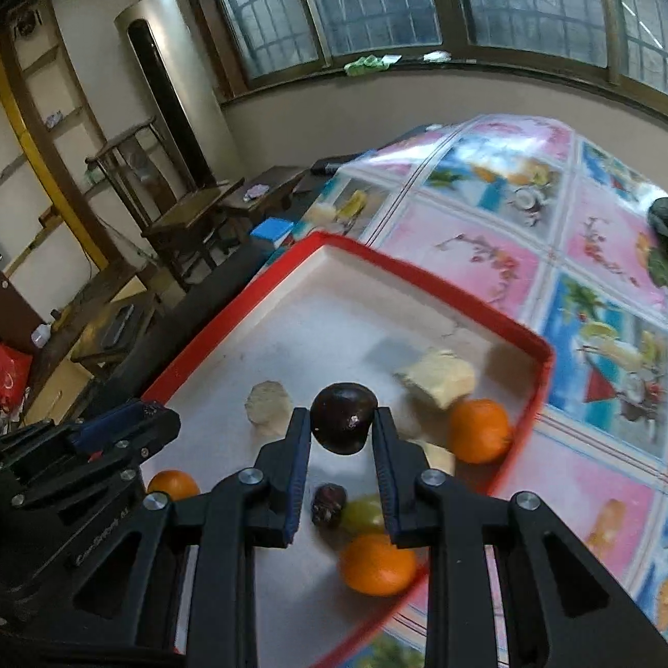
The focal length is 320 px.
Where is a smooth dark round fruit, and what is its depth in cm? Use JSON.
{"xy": [343, 418], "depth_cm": 10.8}
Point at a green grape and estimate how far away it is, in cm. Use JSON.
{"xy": [364, 513], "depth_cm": 13.0}
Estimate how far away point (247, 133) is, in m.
1.41
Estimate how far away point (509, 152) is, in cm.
25.2
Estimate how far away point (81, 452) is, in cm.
11.2
